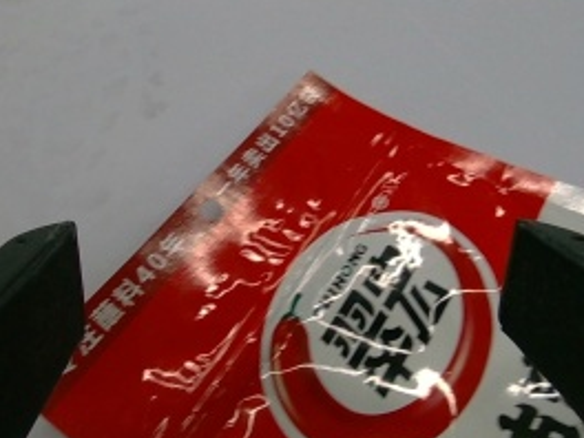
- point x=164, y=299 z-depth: 0.145 metres
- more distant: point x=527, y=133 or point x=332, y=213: point x=527, y=133
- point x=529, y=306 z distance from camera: 0.092 metres
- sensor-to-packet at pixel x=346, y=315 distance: 0.153 metres
